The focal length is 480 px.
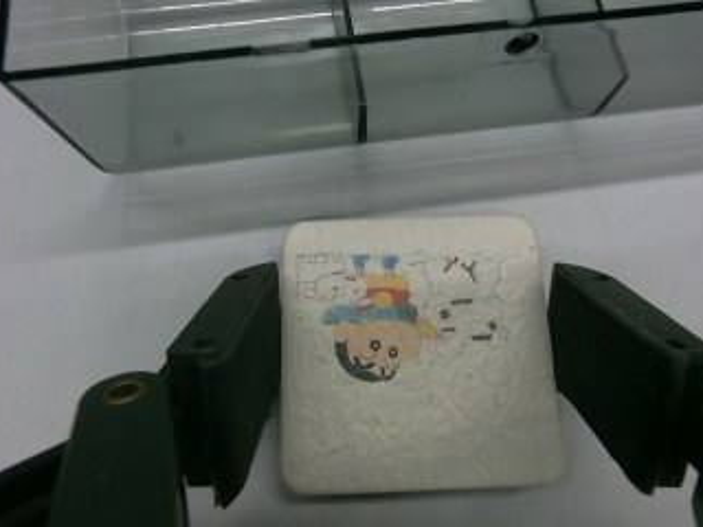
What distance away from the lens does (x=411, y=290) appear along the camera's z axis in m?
0.09

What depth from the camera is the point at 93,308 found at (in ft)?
0.38

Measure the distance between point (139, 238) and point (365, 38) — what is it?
0.245 ft

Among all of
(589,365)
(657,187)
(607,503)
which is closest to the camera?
(589,365)

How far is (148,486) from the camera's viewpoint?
0.05 meters

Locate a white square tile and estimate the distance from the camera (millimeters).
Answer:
(416, 363), 87 millimeters

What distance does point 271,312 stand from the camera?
8.8cm

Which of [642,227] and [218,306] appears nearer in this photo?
[218,306]

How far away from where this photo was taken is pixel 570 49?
8.9cm

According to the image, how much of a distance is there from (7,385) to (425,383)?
0.09 m

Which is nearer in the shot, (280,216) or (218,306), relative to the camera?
(218,306)

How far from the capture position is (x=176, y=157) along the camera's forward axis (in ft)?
0.37

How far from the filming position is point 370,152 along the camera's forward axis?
12.7 cm

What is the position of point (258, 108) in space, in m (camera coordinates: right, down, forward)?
(-0.019, -0.031, 0.097)

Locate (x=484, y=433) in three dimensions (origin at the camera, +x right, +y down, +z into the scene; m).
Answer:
(0.024, 0.030, 0.083)

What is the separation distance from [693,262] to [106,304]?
14.6 cm

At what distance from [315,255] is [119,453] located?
0.05 metres

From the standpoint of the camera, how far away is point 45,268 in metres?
0.12
